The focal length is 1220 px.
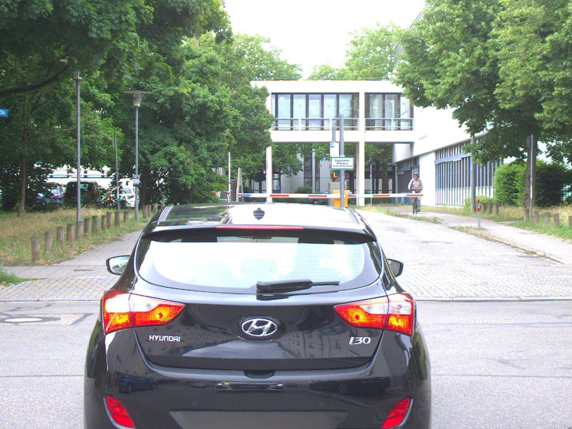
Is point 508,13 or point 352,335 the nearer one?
point 352,335

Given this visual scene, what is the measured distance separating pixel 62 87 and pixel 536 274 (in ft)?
59.4

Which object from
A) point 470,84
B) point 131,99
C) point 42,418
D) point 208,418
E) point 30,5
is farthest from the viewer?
point 131,99

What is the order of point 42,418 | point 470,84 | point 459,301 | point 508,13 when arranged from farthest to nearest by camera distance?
point 470,84
point 508,13
point 459,301
point 42,418

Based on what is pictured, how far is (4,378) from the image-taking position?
1005 centimetres

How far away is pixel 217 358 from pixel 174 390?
0.27m

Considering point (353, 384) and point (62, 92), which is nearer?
point (353, 384)

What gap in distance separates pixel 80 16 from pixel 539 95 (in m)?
19.7

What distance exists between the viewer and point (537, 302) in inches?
702

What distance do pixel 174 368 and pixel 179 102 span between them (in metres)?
44.7

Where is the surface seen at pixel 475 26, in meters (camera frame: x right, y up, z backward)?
(6.58, 6.48, -42.48)

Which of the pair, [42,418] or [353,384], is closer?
[353,384]

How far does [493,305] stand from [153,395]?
12053 mm

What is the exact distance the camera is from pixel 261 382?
572 cm

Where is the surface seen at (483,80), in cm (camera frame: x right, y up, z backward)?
(681, 459, -4231)

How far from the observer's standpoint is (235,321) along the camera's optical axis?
5.69 meters

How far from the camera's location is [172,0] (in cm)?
3149

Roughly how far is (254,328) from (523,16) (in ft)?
118

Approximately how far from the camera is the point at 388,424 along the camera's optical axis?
579 centimetres

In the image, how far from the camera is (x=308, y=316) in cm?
576

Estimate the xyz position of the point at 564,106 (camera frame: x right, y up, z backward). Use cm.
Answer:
(842, 324, -3705)

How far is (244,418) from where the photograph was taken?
5.76 m

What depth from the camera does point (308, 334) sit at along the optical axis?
5.77m
